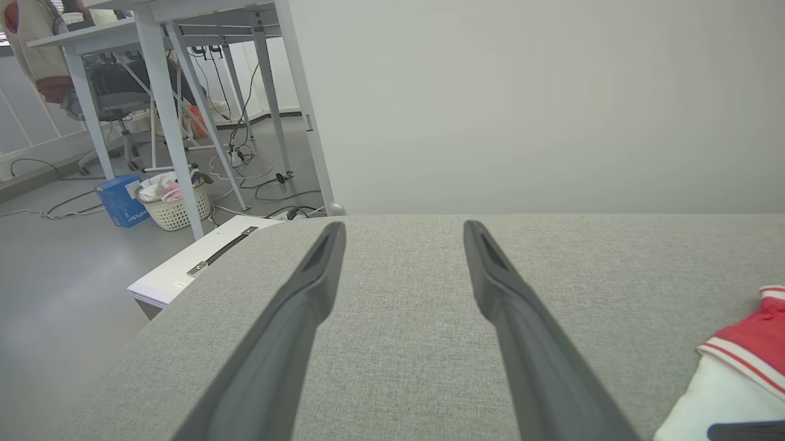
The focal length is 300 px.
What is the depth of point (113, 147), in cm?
216.6
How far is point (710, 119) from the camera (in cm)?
45.3
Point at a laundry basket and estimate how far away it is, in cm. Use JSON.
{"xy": [167, 210], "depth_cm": 115.6}
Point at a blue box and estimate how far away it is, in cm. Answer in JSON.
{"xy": [126, 210], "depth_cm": 127.1}
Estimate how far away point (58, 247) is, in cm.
124.6
